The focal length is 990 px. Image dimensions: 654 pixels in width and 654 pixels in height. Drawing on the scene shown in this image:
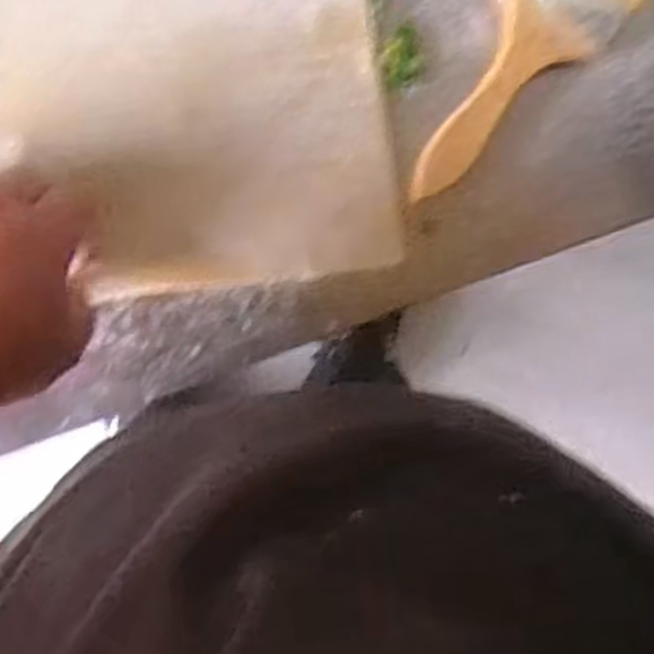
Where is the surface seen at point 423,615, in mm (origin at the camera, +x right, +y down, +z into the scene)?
(27, 83, 298)

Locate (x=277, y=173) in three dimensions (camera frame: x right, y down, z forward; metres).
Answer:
(-0.027, -0.083, 0.528)

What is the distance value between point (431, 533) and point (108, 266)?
0.266 meters

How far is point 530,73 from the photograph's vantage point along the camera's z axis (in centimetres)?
53.3

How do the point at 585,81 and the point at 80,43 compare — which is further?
the point at 585,81

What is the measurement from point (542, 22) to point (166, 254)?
0.774 feet

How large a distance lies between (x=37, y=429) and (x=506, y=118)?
11.89 inches

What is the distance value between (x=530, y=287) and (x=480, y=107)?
2.831ft

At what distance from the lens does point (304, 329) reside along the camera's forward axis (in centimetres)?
54.4

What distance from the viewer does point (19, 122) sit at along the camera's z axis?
495mm

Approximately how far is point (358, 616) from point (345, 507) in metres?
0.030

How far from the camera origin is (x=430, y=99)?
0.536 m

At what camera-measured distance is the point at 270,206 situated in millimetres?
530

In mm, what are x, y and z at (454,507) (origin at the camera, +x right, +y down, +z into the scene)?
(39, 55, 316)

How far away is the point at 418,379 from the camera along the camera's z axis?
1.320 m

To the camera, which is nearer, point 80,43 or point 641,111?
point 80,43

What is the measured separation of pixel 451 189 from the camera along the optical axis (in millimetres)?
544

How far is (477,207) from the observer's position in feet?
1.819

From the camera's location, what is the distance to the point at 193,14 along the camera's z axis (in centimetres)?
51.1

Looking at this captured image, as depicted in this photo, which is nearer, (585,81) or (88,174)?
(88,174)

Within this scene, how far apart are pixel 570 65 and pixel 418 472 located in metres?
0.313
